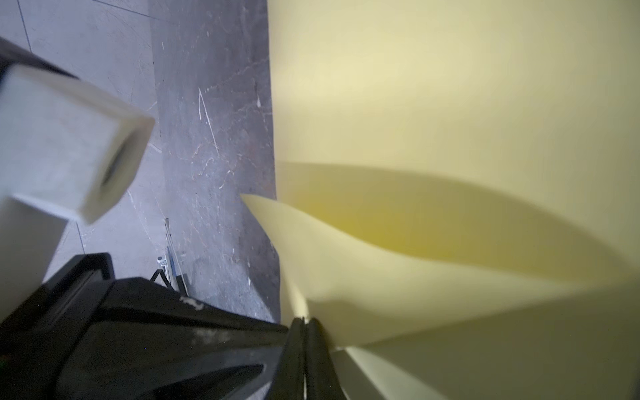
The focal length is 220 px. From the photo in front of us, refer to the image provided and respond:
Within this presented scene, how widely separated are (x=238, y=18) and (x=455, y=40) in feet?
0.384

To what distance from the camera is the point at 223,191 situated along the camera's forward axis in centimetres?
17.4

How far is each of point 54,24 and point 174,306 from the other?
1.967ft

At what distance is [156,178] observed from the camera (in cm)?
57.9

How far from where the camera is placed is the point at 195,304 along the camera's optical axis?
10.0cm

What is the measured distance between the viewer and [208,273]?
10.05 inches

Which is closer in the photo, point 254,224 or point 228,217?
point 254,224

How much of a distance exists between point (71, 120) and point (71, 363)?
66 millimetres

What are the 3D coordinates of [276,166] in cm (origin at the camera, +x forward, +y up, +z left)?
(10.3, 1.5, 1.4)

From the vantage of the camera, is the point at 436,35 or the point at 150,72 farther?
the point at 150,72

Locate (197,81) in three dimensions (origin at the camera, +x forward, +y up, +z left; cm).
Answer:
(19.6, 9.8, 9.5)

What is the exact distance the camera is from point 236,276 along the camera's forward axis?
0.569 feet

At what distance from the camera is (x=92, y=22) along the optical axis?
0.422 meters

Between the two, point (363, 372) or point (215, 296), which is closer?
point (363, 372)

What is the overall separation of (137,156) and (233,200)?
0.272ft

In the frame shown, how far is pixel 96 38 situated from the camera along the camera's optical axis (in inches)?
17.04

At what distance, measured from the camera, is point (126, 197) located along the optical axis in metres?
0.556

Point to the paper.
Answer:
(450,103)
